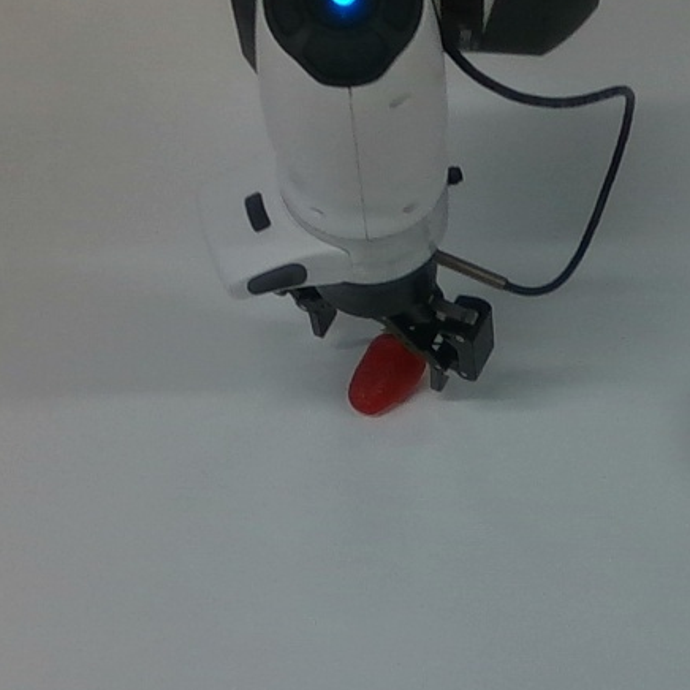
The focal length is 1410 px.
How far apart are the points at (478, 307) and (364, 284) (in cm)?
8.6
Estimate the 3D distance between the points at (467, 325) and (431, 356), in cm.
5.7
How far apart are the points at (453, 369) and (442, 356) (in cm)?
2.0
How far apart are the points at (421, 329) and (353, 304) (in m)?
0.081
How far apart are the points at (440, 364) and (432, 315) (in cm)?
5.2
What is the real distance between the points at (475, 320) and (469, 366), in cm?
4.2
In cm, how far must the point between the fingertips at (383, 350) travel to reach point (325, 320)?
4.3
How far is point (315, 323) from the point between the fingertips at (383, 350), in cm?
4.8
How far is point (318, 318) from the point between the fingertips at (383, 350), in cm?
4.8
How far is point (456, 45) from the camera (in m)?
0.702
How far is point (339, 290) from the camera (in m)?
0.779
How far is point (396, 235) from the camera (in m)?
0.706
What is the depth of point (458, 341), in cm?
82.9
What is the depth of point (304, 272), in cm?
73.0
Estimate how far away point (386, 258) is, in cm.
72.5
